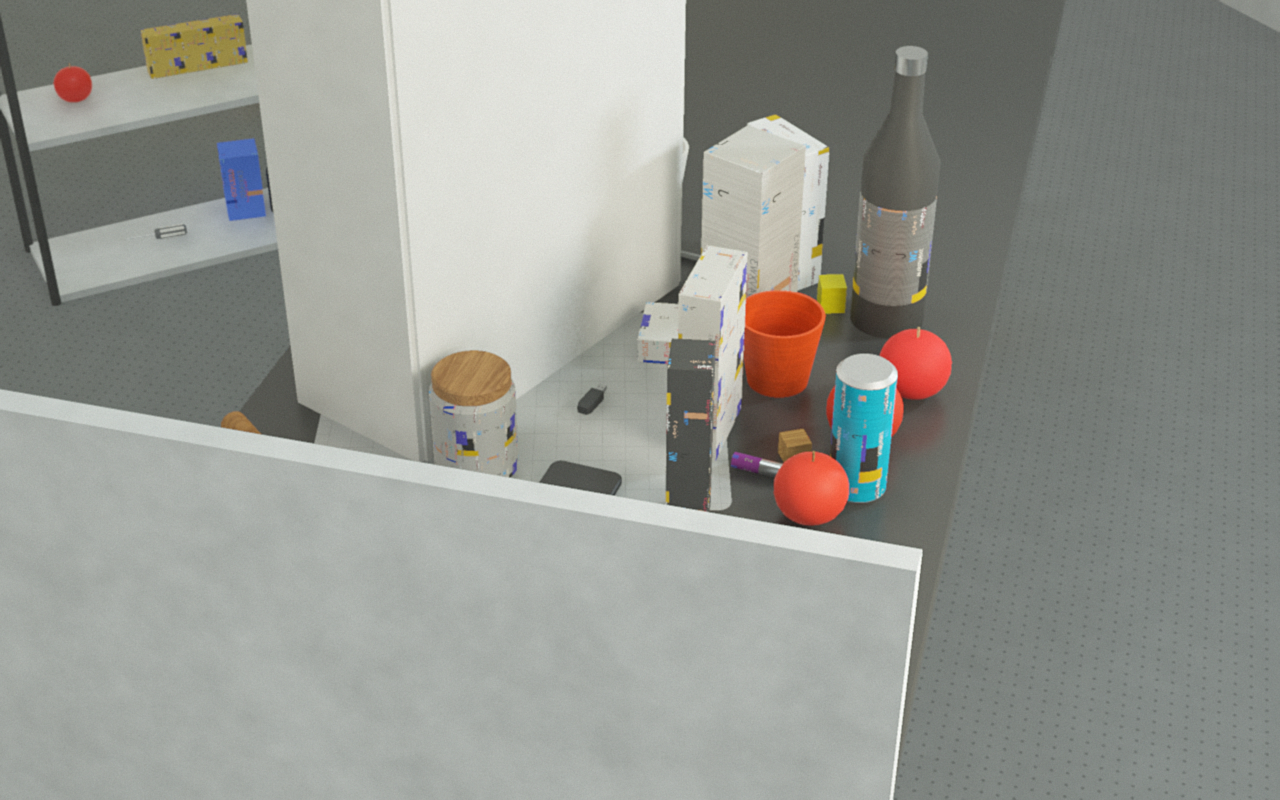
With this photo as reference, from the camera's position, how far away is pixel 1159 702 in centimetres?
251.2

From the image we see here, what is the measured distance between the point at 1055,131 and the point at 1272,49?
0.70m

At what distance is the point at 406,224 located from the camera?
62.45 inches

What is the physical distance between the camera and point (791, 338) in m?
1.76

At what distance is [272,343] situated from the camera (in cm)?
322.0

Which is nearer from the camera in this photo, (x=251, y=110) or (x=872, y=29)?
(x=872, y=29)

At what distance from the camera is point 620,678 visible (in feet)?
3.94

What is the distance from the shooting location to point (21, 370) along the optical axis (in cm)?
315.1

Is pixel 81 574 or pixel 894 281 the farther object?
pixel 894 281

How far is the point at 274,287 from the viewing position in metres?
3.37

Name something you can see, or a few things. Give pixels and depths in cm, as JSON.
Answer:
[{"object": "block", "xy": [832, 293], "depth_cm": 193.0}, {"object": "box", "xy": [756, 205], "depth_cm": 181.4}]

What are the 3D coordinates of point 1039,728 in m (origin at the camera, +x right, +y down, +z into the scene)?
(0.534, 0.439, 2.471)

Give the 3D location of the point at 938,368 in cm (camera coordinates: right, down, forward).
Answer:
(28.7, -3.0, 178.0)

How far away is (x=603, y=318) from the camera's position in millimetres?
1890

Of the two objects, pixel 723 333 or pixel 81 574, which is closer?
pixel 81 574

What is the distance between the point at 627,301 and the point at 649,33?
288 millimetres

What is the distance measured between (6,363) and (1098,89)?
92.30 inches

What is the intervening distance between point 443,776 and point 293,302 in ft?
1.94
